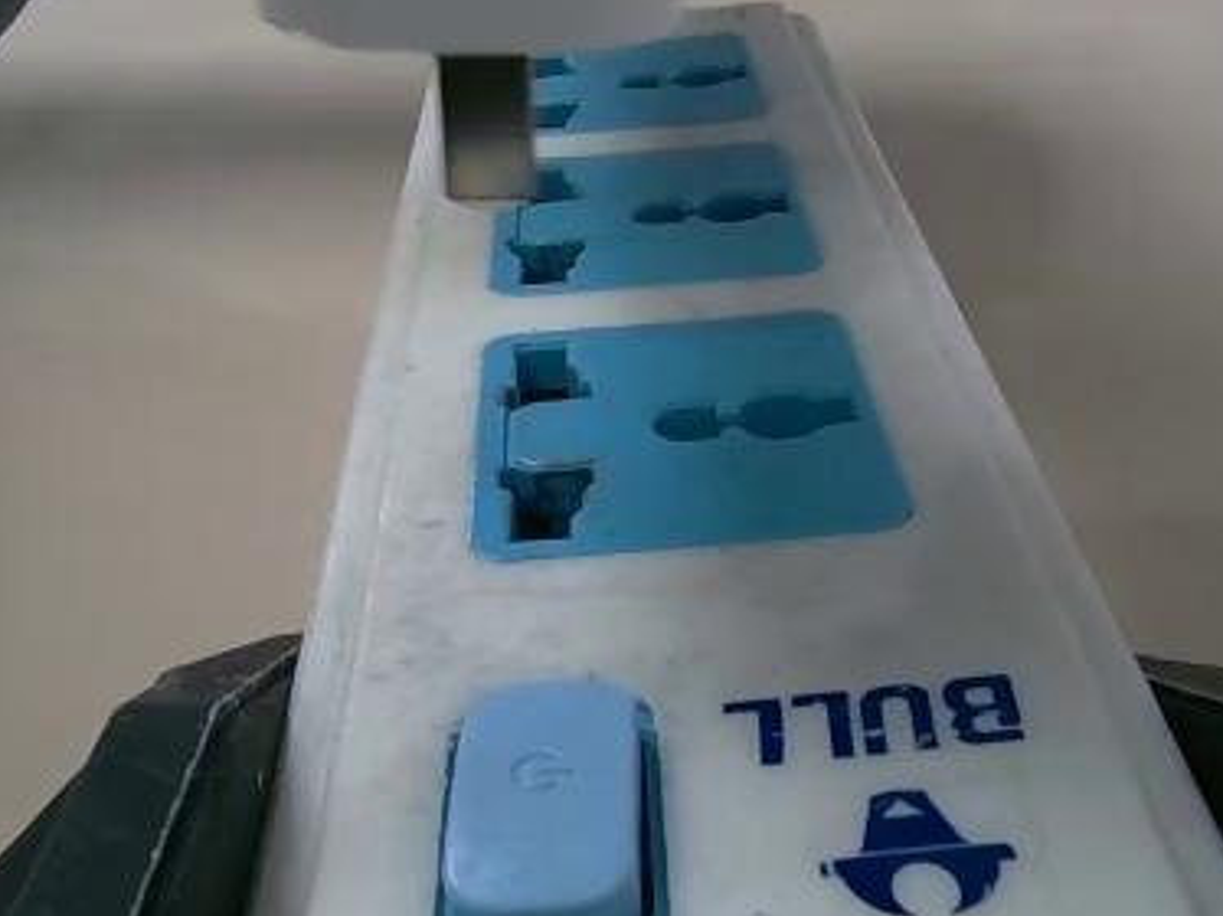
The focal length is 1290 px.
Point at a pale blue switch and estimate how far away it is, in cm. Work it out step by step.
Pixel: (544, 862)
Edges: (446, 821), (642, 821)
Apparent size = 642 - 446 = 196 px
Actual size ≈ 1.0 cm
Depth = focal length * actual size / apparent size = 1290 * 1.0 / 196 = 6.6 cm
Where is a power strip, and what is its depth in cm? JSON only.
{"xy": [750, 868], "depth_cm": 6.7}
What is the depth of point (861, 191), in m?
0.13
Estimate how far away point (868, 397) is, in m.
0.10
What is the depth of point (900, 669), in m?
0.08
